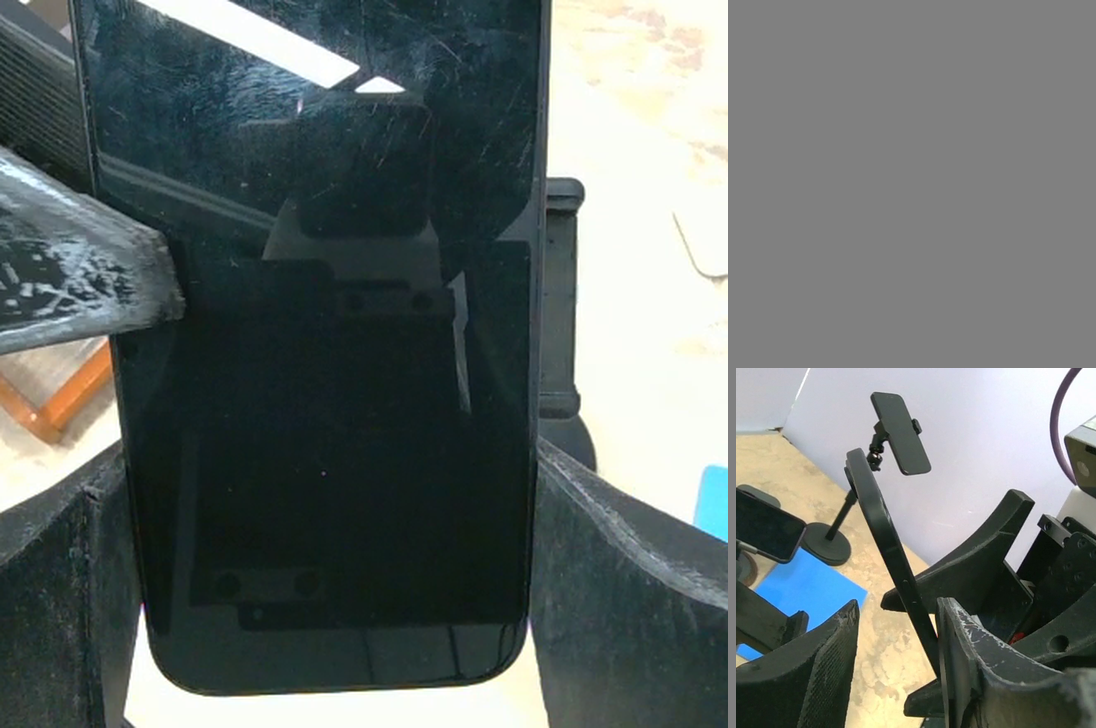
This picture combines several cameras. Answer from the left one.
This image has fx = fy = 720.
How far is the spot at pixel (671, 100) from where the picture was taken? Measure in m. 0.532 meters from the camera.
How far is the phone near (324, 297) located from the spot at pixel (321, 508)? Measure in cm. I'd say 3.7 centimeters.
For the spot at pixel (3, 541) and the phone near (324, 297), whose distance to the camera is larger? The phone near (324, 297) is further away.
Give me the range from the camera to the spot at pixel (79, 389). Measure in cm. I'd say 47.2 centimeters.
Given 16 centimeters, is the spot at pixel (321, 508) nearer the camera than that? Yep.
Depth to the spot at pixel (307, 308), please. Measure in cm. Roughly 11.7 centimeters from the viewpoint.
